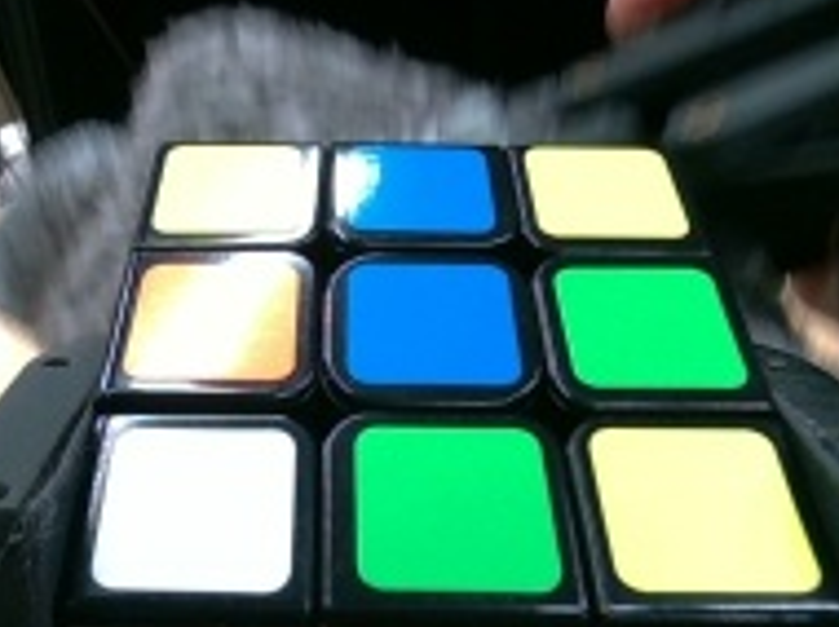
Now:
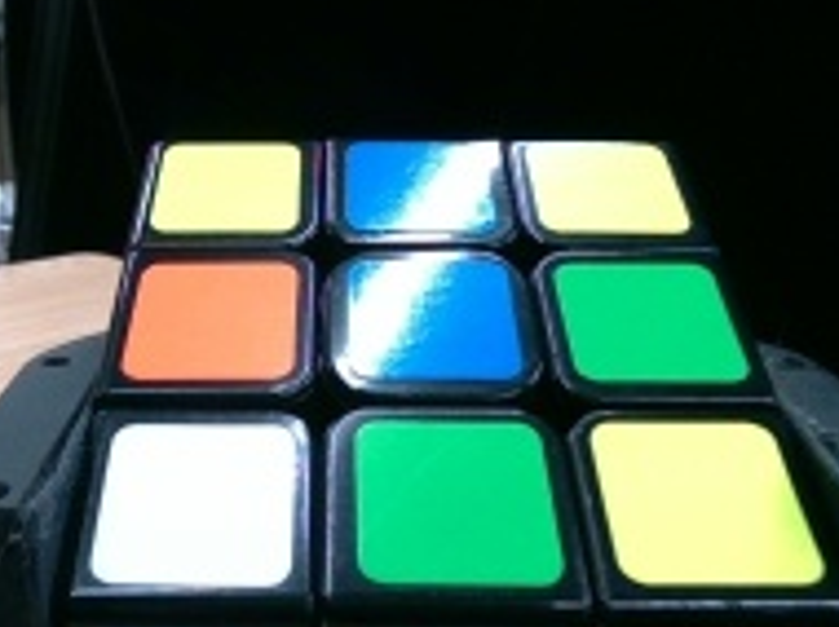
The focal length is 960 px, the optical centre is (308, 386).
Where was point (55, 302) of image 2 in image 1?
hidden
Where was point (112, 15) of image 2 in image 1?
out of view
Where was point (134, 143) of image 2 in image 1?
[120, 39]
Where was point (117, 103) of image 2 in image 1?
[89, 4]
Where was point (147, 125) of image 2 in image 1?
[127, 17]
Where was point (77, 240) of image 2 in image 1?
hidden
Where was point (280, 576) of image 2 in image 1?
moved
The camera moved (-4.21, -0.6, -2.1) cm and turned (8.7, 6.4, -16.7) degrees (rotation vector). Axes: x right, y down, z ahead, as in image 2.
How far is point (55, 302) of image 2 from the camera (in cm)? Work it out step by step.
Match in image 1: hidden, so can't triangulate
Depth ≈ 58.8 cm
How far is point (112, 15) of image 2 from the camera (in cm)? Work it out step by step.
Match in image 1: out of view, so can't triangulate
Depth ≈ 138.9 cm
